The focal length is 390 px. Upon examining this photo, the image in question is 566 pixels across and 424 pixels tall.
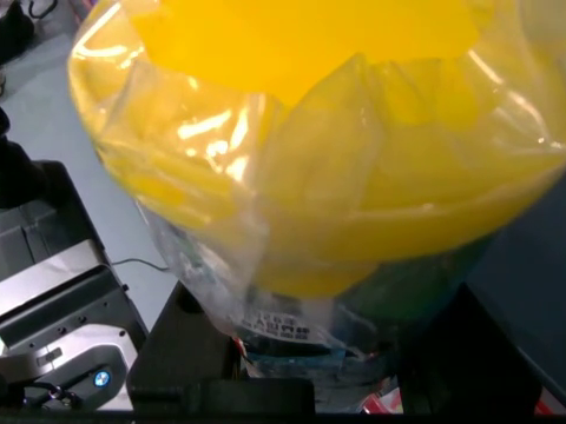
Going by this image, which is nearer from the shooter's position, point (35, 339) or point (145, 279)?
point (35, 339)

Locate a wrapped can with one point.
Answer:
(339,153)

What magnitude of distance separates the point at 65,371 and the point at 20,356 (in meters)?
0.058

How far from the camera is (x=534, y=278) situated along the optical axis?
0.246 metres

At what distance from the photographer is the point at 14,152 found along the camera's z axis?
1.675 ft

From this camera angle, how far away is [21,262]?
490 millimetres

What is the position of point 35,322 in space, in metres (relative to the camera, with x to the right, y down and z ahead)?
(-0.291, 0.130, 0.451)

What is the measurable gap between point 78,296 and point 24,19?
2854 millimetres

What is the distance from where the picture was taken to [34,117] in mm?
2050

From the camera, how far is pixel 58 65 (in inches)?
90.27

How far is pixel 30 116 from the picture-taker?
2064mm

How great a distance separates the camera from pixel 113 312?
45.8 centimetres

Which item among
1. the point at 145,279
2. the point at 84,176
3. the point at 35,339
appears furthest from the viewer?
the point at 84,176

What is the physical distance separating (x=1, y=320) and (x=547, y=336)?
0.526 meters

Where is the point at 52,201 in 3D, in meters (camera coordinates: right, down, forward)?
(-0.329, -0.014, 0.548)

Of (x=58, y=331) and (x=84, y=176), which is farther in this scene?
(x=84, y=176)

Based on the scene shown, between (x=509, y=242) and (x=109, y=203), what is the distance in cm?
159.4

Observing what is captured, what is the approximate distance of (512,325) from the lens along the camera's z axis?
9.16 inches
